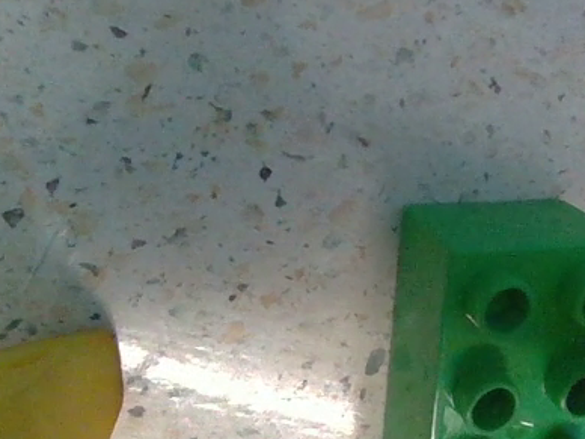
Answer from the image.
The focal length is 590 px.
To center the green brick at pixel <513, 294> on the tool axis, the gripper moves 22 mm right and 13 mm up.
